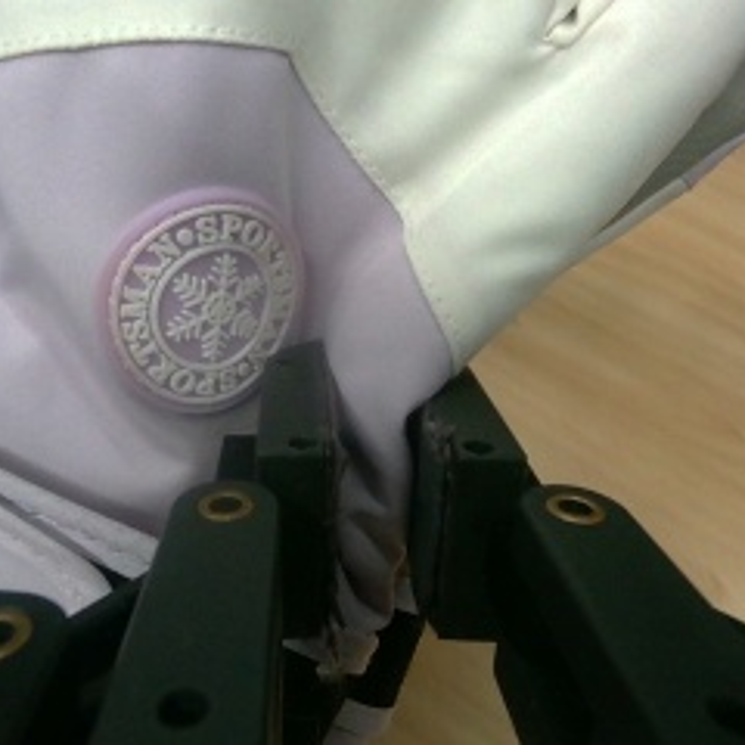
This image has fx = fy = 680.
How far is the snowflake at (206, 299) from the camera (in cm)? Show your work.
Actual size ≈ 1.2 cm
Endpoints: (181, 274), (243, 336)
Size in pixels = sqrt((243 - 181)^2 + (336 - 274)^2) = 88 px
Depth = focal length * actual size / size in pixels = 680 * 1.2 / 88 = 9.3 cm
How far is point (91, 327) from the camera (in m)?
0.09
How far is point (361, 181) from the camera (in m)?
0.09
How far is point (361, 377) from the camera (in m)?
0.10
